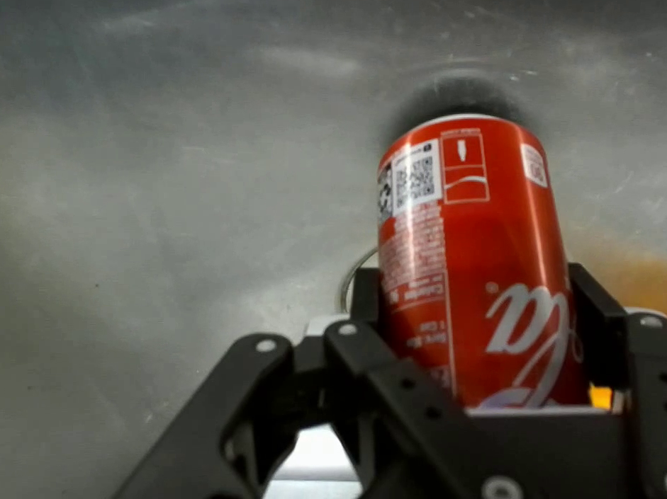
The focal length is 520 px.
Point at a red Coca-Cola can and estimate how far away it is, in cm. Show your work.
Location: (470, 230)
Edges: (380, 283), (564, 252)
Apparent span = sqrt((564 - 380)^2 + (283 - 252)^2) = 187 px
Real span: about 5.1 cm
Depth = focal length * real span / apparent span = 520 * 5.1 / 187 = 14.2 cm
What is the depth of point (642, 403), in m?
0.09
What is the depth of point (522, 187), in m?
0.14
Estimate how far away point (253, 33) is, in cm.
15.5
